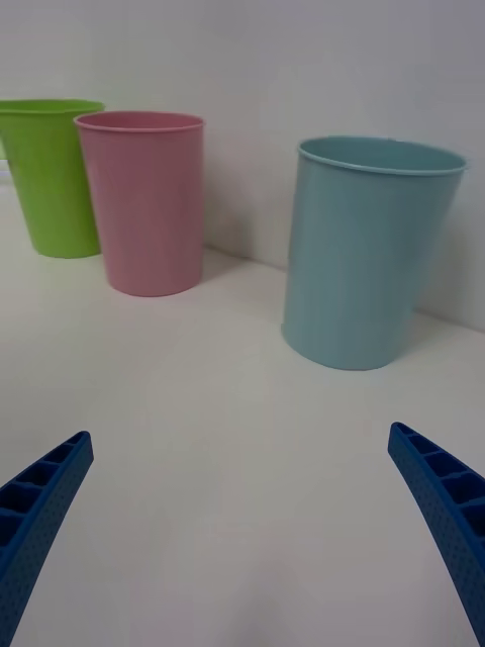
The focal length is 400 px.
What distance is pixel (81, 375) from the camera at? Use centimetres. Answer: About 42.7 cm.
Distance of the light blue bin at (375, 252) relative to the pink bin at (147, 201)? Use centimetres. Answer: About 28.6 cm.
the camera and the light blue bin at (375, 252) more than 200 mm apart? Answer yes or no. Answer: Yes.
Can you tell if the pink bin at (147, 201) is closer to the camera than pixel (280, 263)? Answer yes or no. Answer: Yes.
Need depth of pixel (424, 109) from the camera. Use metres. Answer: About 0.448 m.
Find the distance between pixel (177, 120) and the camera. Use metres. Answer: About 0.563 m.
